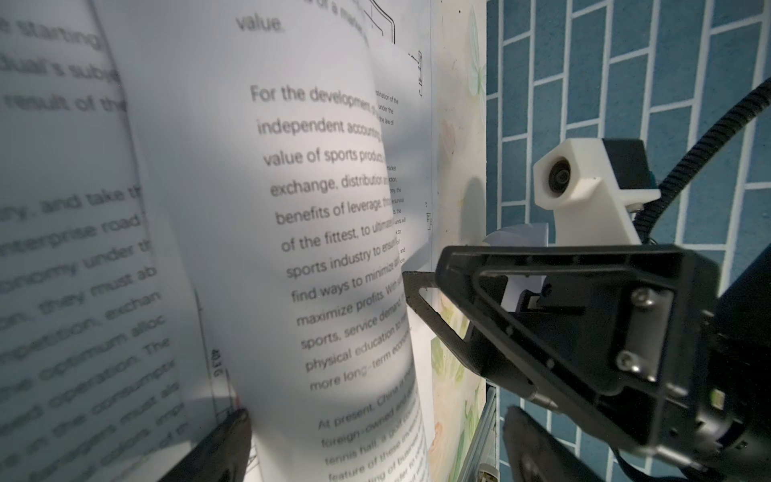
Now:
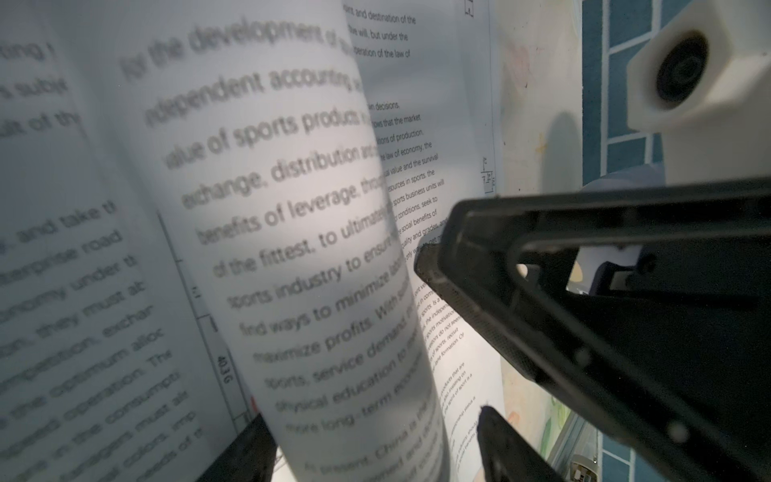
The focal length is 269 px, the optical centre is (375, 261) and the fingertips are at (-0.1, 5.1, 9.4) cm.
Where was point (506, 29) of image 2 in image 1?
[441, 109]
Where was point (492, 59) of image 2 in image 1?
[432, 129]
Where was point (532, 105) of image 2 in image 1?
[455, 168]
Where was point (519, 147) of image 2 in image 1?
[447, 198]
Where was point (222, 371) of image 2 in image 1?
[214, 364]
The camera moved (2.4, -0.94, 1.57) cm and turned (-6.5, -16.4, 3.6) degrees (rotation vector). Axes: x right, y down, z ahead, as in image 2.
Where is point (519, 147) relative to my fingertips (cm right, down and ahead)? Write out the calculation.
Same point in image 1: (447, 198)
Lens distortion: small
With the camera's turn undone = (447, 198) rotated by (6.5, 16.4, -3.6) degrees = (538, 146)
Disparity in x = 538 - 519 = 19 px
Pixels from centre = 538 - 375 = 163 px
Depth = (focal length * move right - pixels from centre * move ahead) / disparity = (269 * 2.4 - 163 * 1.57) / 19 = (645.6 - 255.91) / 19 = 389.69 / 19 = 20.5 cm
Right of the camera ~ 11.1 cm
Down from the camera ~ -8.1 cm
Offset = (right, down, depth) - fingertips = (11.1, -8.1, 20.5) - (-0.1, 5.1, 9.4) = (11.2, -13.2, 11.1) cm
Is that point where the fingertips would close? no
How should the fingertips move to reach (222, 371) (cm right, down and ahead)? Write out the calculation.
Same point in image 1: (214, 364)
Lens distortion: small
With the camera's turn undone = (214, 364) rotated by (6.5, 16.4, -3.6) degrees = (314, 327)
Disparity in x = 314 - 222 = 92 px
Pixels from centre = 314 - 375 = -61 px
Depth = (focal length * move right - pixels from centre * move ahead) / disparity = (269 * 2.4 - (-61) * 1.57) / 92 = (645.6 - (-95.77)) / 92 = 741.37 / 92 = 8.1 cm
Right of the camera ~ -4.6 cm
Down from the camera ~ 3.1 cm
Offset = (right, down, depth) - fingertips = (-4.6, 3.1, 8.1) - (-0.1, 5.1, 9.4) = (-4.5, -2.0, -1.3) cm
Is that point where the fingertips would close? no
